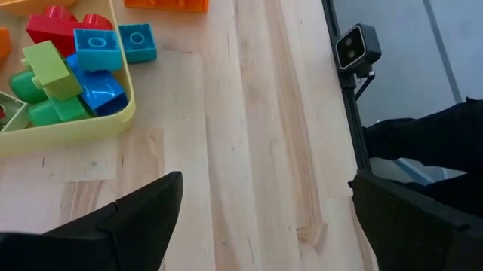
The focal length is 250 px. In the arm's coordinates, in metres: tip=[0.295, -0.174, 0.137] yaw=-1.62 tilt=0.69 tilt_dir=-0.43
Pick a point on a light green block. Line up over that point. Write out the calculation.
Light green block: at (54, 79)
Spot straight below the gripper: (210, 196)
Error right in the picture ~ -0.128 m
Error up in the picture ~ 0.078 m
Picture right, in the arm's axes = (cos(yaw), sin(yaw)) = (cos(-1.62), sin(-1.62)) = (-0.049, -0.999)
Picture up, in the arm's axes = (-sin(yaw), cos(yaw)) = (0.999, -0.049)
Move = error right * picture right + error up * picture up = -0.128 * (-0.049, -0.999) + 0.078 * (0.999, -0.049) = (0.084, 0.124) m
Target = tip + move = (0.295, -0.174) + (0.084, 0.124) = (0.379, -0.050) m
Length of the move = sqrt(0.084**2 + 0.124**2) = 0.150 m
Already lined up (within 0.02 m)? 0.150 >= 0.02, so no
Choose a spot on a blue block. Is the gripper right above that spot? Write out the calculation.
Blue block: at (98, 51)
Spot straight below the gripper: (210, 196)
Error right in the picture ~ -0.107 m
Error up in the picture ~ 0.112 m
Picture right, in the arm's axes = (cos(yaw), sin(yaw)) = (cos(-1.62), sin(-1.62)) = (-0.049, -0.999)
Picture up, in the arm's axes = (-sin(yaw), cos(yaw)) = (0.999, -0.049)
Move = error right * picture right + error up * picture up = -0.107 * (-0.049, -0.999) + 0.112 * (0.999, -0.049) = (0.117, 0.101) m
Target = tip + move = (0.295, -0.174) + (0.117, 0.101) = (0.412, -0.073) m
Length of the move = sqrt(0.117**2 + 0.101**2) = 0.155 m
Lined up (within 0.02 m)? 0.155 >= 0.02, so no
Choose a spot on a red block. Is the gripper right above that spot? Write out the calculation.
Red block: at (50, 26)
Spot straight below the gripper: (210, 196)
Error right in the picture ~ -0.153 m
Error up in the picture ~ 0.143 m
Picture right, in the arm's axes = (cos(yaw), sin(yaw)) = (cos(-1.62), sin(-1.62)) = (-0.049, -0.999)
Picture up, in the arm's axes = (-sin(yaw), cos(yaw)) = (0.999, -0.049)
Move = error right * picture right + error up * picture up = -0.153 * (-0.049, -0.999) + 0.143 * (0.999, -0.049) = (0.150, 0.146) m
Target = tip + move = (0.295, -0.174) + (0.150, 0.146) = (0.445, -0.028) m
Length of the move = sqrt(0.150**2 + 0.146**2) = 0.209 m
Lined up (within 0.02 m)? 0.209 >= 0.02, so no
